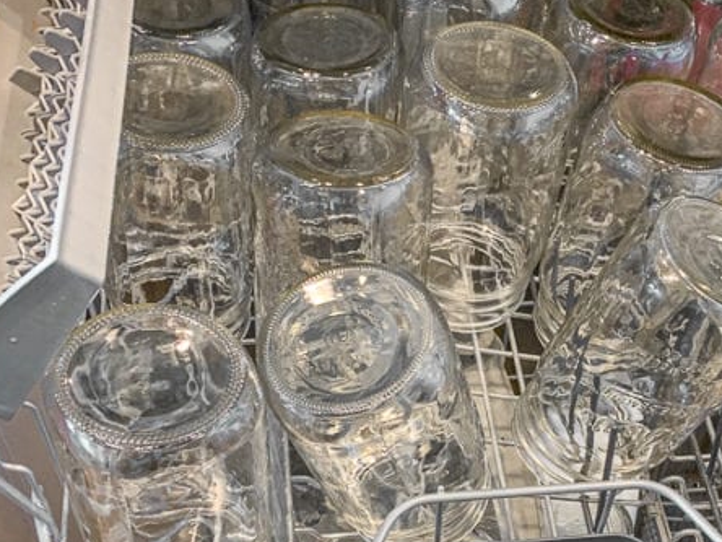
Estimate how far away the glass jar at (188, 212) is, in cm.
73.7
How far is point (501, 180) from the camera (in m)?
0.779
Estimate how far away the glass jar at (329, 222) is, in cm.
70.8
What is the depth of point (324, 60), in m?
0.760
